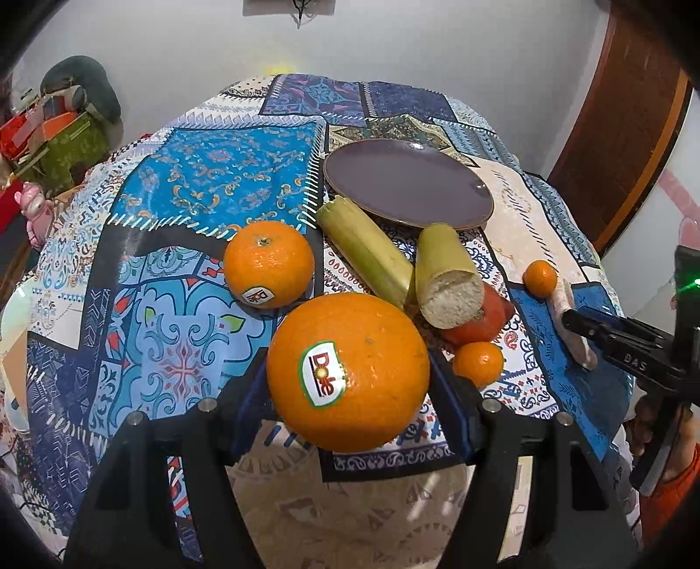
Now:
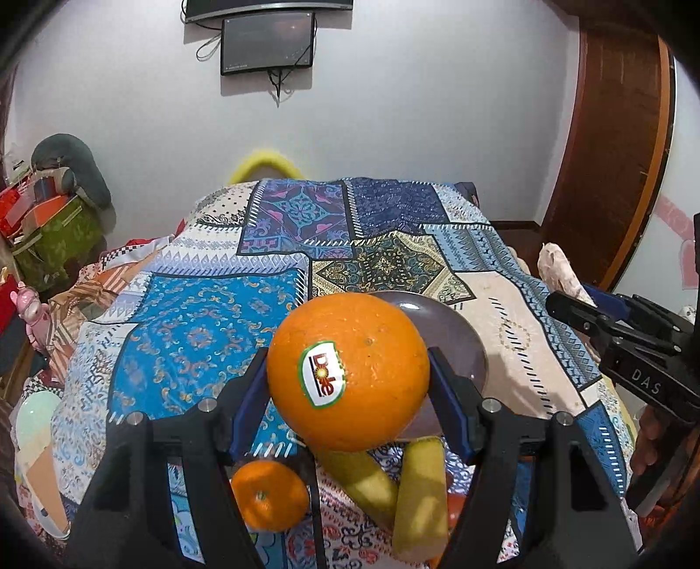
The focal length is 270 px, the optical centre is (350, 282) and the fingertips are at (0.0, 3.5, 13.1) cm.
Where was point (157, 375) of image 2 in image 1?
[172, 176]
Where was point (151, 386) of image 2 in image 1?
[163, 186]
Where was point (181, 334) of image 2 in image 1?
[201, 152]
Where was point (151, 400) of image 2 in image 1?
[159, 197]
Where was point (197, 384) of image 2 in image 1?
[211, 184]
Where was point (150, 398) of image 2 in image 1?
[159, 196]
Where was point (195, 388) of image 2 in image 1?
[209, 187]
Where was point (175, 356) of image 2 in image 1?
[194, 164]
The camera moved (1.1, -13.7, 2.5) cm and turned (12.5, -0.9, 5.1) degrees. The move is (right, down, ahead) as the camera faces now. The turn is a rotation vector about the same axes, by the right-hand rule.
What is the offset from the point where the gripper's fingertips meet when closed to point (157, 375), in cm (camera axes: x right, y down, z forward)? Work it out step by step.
In image 1: (172, 176)
Lens distortion: too large to triangulate
Depth ≈ 20.9 cm
Right of the camera ≈ -19.7 cm
Down from the camera ≈ 9.5 cm
Offset = (right, down, depth) - fingertips = (-19.7, 9.5, 20.9) - (0.0, 3.5, 13.1) = (-19.7, 6.0, 7.8) cm
Between the fingers? no
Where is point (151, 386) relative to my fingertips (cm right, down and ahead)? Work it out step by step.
In image 1: (163, 186)
Lens distortion: too large to triangulate
Depth ≈ 20.1 cm
Right of the camera ≈ -20.1 cm
Down from the camera ≈ 10.5 cm
Offset = (right, down, depth) - fingertips = (-20.1, 10.5, 20.1) - (0.0, 3.5, 13.1) = (-20.1, 7.0, 7.0) cm
Between the fingers? no
